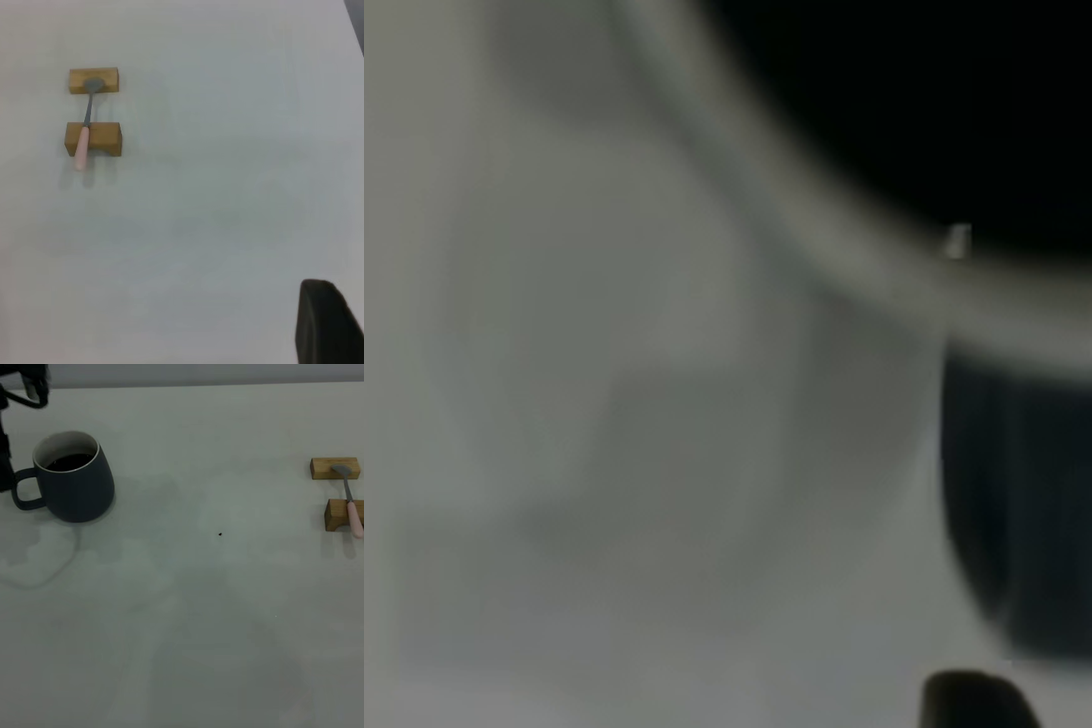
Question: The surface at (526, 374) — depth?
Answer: 22.4 centimeters.

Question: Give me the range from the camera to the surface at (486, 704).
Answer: 23.7 centimeters.

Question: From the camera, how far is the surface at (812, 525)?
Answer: 22.8 centimeters.

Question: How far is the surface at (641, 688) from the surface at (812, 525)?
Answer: 3.8 centimeters.

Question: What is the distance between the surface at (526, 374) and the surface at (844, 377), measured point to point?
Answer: 4.6 centimeters.

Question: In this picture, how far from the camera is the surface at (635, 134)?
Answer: 21.5 centimeters.

